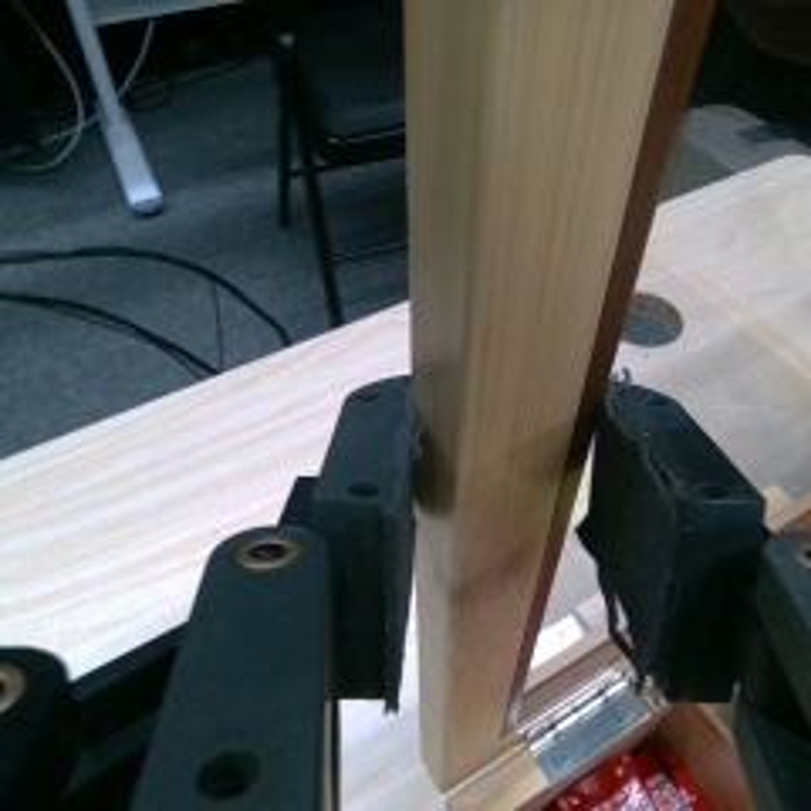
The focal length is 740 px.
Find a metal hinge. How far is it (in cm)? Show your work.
Location: (596, 718)
Endpoints: (568, 697), (607, 748)
Size in the image = √((607 − 568)² + (748 − 697)²) = 64 px
True size ≈ 1.8 cm
Depth = focal length × true size ÷ size in the image = 740 × 1.8 ÷ 64 = 20.8 cm
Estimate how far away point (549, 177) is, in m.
0.067
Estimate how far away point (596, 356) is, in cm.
8.7
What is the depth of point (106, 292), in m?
1.402
